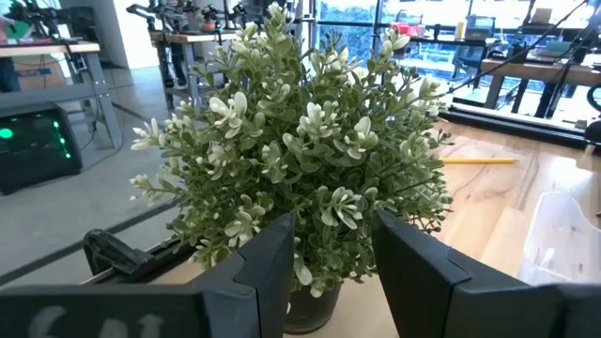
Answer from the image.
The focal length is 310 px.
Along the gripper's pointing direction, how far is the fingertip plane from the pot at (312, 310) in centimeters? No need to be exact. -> 9
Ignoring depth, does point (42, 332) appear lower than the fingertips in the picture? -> yes
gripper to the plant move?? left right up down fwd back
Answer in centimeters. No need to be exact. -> left by 1 / up by 2 / forward by 4
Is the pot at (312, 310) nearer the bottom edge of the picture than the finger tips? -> yes
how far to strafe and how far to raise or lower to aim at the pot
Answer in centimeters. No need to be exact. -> left by 0 / down by 12
